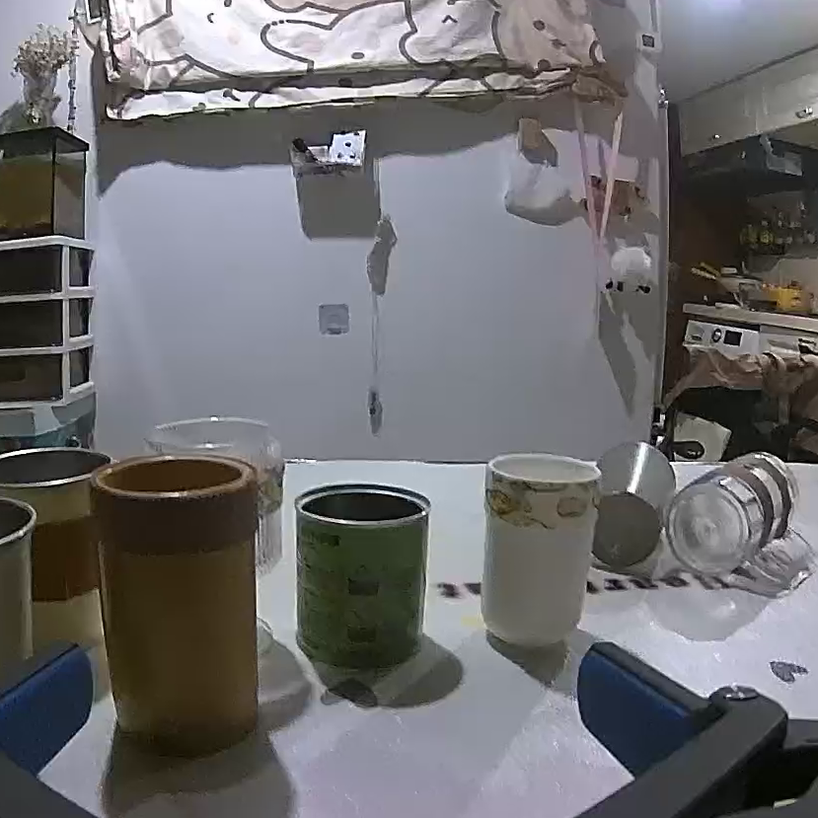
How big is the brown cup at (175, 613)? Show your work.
Physical span ~ 13.5 cm
Endpoints: (175, 453), (175, 755)
Span in the image = 755 - 453 = 302 px
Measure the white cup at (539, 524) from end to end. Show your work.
Physical span ~ 11.1 cm
Endpoints: (534, 649), (543, 454)
Span in the image = sqrt((543 - 534)**2 + (649 - 454)**2) = 195 px
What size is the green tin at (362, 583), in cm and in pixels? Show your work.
Physical span ~ 10.7 cm
Endpoints: (362, 485), (362, 669)
Span in the image = 669 - 485 = 184 px
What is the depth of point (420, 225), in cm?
132.2
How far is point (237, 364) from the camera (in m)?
1.391
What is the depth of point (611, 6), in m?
1.182
